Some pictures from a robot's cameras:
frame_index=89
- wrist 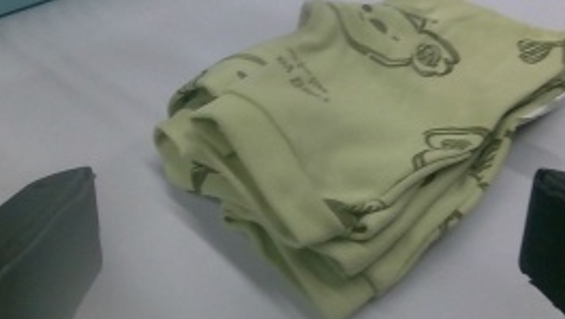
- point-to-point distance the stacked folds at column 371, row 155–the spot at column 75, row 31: 23 centimetres.
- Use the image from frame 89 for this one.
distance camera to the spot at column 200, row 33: 32 centimetres.
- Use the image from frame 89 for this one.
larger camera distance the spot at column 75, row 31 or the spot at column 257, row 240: The spot at column 75, row 31.
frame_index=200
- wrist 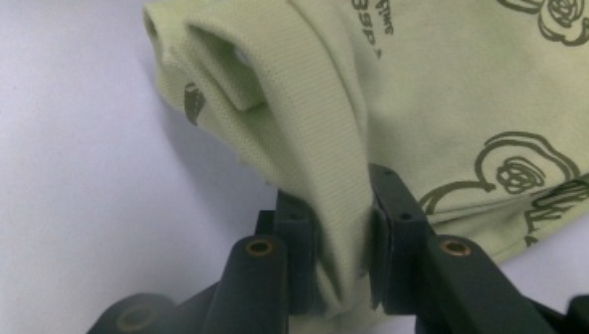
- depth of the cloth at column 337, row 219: 7 centimetres.
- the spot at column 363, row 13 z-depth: 8 centimetres.
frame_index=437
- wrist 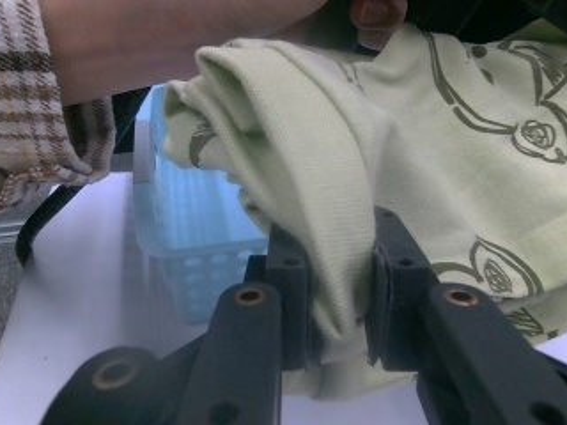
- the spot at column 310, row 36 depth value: 18 centimetres.
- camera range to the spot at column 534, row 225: 13 centimetres.
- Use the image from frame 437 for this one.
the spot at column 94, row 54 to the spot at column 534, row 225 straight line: 19 centimetres.
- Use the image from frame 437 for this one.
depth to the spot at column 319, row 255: 8 centimetres.
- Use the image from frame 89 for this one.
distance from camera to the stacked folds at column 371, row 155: 19 centimetres.
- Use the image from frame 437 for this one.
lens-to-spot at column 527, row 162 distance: 14 centimetres.
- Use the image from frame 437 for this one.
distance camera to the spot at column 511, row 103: 16 centimetres.
